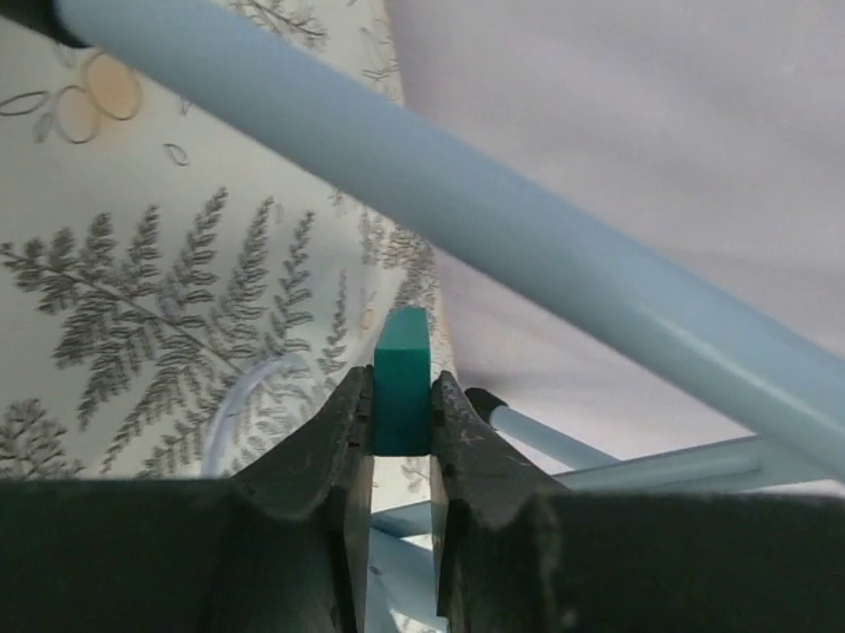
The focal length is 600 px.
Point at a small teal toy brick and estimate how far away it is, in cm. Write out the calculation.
Position in the image: (403, 342)
Edge pixels: (374, 382), (430, 382)
Apparent size = 430 - 374 = 56 px
Actual size ≈ 1.3 cm
Distance from the camera = focal length × actual size / apparent size = 600 × 1.3 / 56 = 13.9 cm
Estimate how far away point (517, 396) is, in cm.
32.8
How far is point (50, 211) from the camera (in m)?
0.107
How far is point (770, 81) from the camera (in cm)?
17.1
